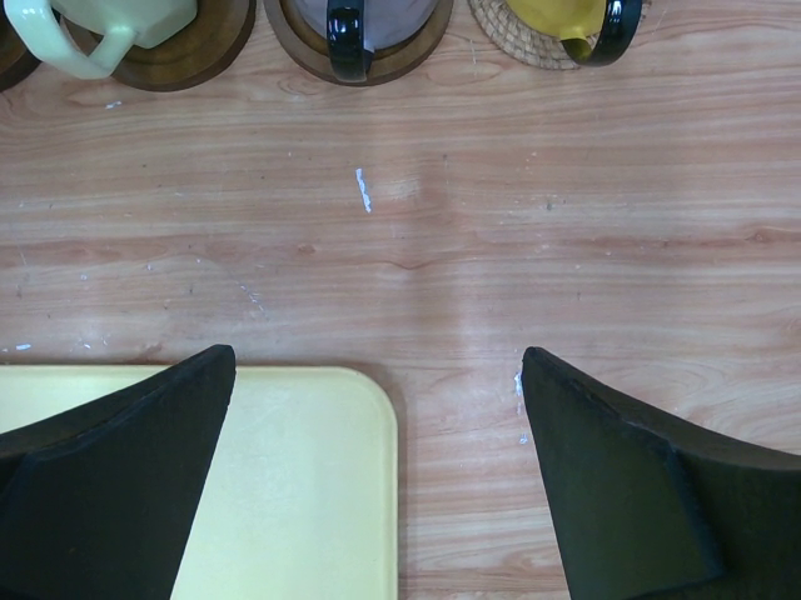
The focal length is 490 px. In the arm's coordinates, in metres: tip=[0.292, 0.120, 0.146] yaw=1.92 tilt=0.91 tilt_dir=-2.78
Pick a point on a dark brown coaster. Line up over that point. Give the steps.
Dark brown coaster: pixel (204, 49)
Where the gripper would land: (388, 340)
Gap right in the picture ~ -0.104 m
Gap up in the picture ~ 0.165 m
Picture right, in the arm's axes = (cos(yaw), sin(yaw)) = (cos(1.92), sin(1.92)) = (-0.342, 0.940)
Picture up, in the arm's axes = (-sin(yaw), cos(yaw)) = (-0.940, -0.342)
Move = gap right * picture right + gap up * picture up = -0.104 * (-0.342, 0.940) + 0.165 * (-0.940, -0.342) = (-0.120, -0.154) m
Goal = tip + move = (0.292, 0.120) + (-0.120, -0.154) = (0.172, -0.034) m
Distance to move = sqrt((-0.120)**2 + (-0.154)**2) = 0.195 m
Lined up to begin with (within 0.02 m)? 0.195 >= 0.02, so no
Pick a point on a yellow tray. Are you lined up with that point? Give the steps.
Yellow tray: pixel (295, 519)
Where the gripper would land: (388, 340)
Gap right in the picture ~ -0.052 m
Gap up in the picture ~ -0.102 m
Picture right, in the arm's axes = (cos(yaw), sin(yaw)) = (cos(1.92), sin(1.92)) = (-0.342, 0.940)
Picture up, in the arm's axes = (-sin(yaw), cos(yaw)) = (-0.940, -0.342)
Move = gap right * picture right + gap up * picture up = -0.052 * (-0.342, 0.940) + (-0.102) * (-0.940, -0.342) = (0.114, -0.014) m
Goal = tip + move = (0.292, 0.120) + (0.114, -0.014) = (0.406, 0.106) m
Distance to move = sqrt(0.114**2 + (-0.014)**2) = 0.115 m
Lined up (within 0.02 m)? 0.115 >= 0.02, so no
